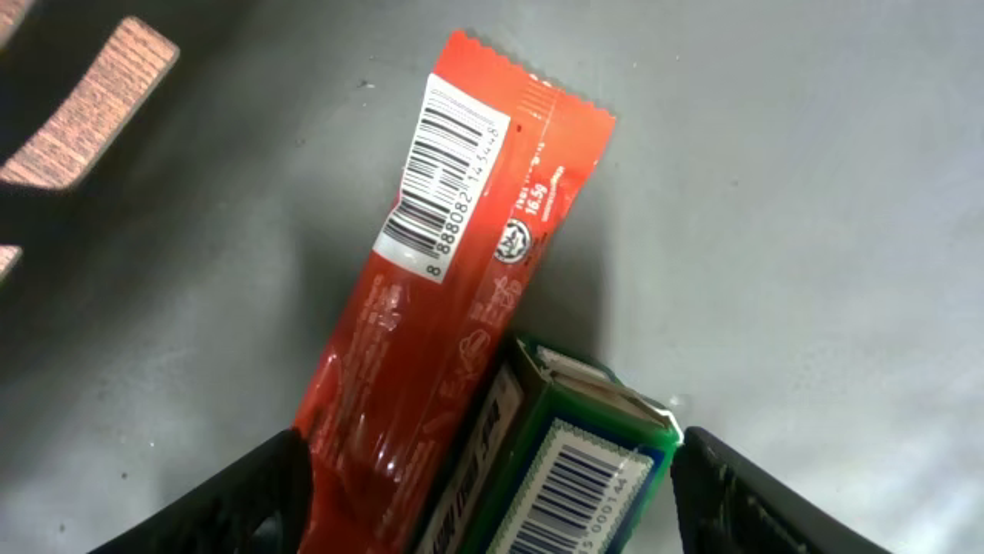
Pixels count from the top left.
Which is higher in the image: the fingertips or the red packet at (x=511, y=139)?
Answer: the red packet at (x=511, y=139)
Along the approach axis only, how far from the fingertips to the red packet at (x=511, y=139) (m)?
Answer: 0.028
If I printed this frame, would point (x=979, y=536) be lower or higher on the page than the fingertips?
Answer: lower
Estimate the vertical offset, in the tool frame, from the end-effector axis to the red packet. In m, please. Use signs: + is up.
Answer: 0.054
